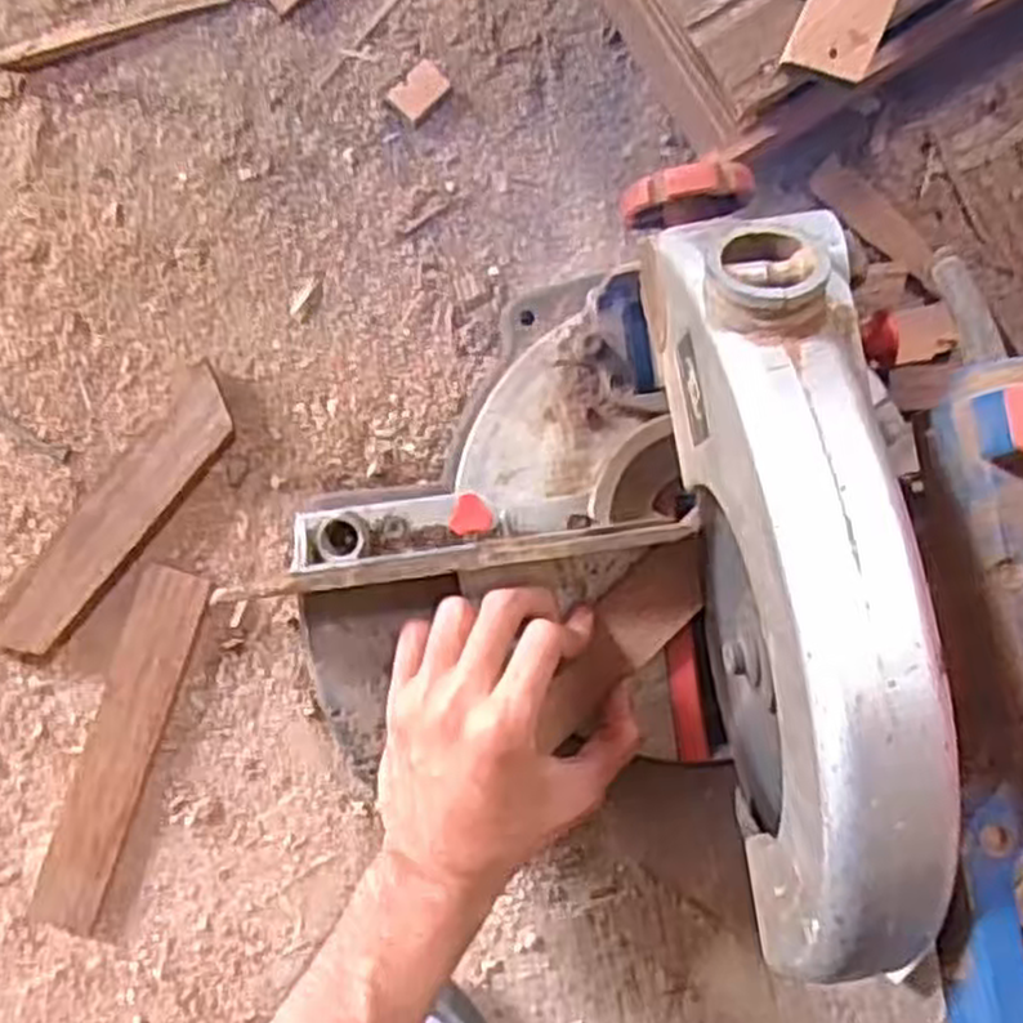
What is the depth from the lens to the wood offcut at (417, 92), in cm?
51.4
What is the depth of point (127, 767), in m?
0.511
